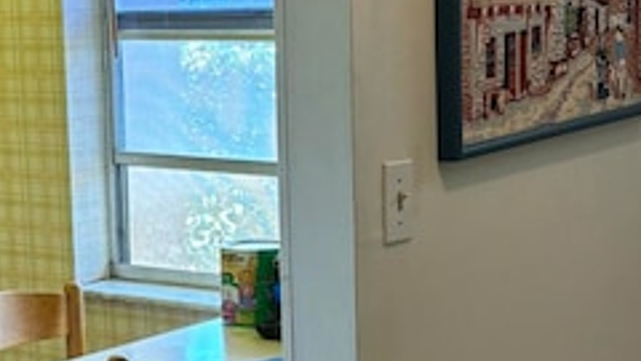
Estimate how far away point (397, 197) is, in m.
2.486
